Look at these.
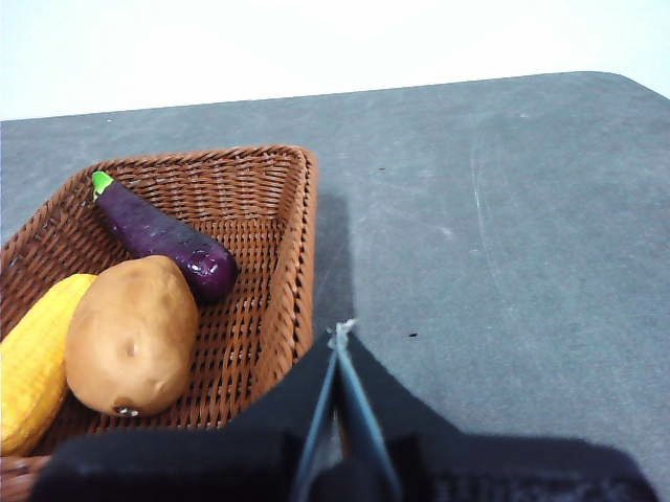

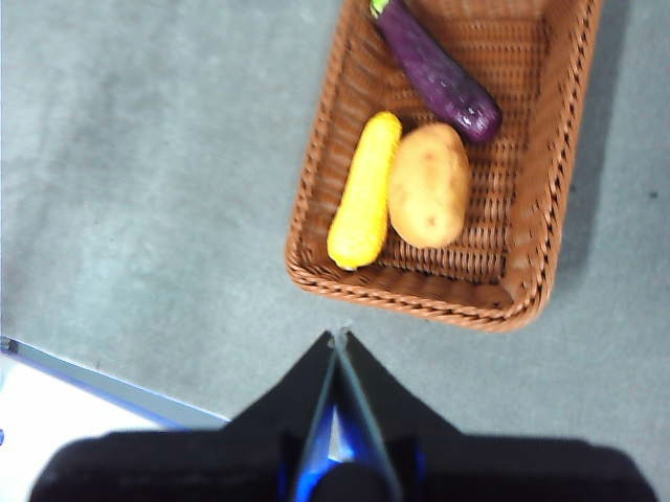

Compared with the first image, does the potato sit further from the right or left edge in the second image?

left

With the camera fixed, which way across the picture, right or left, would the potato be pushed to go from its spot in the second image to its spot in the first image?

left

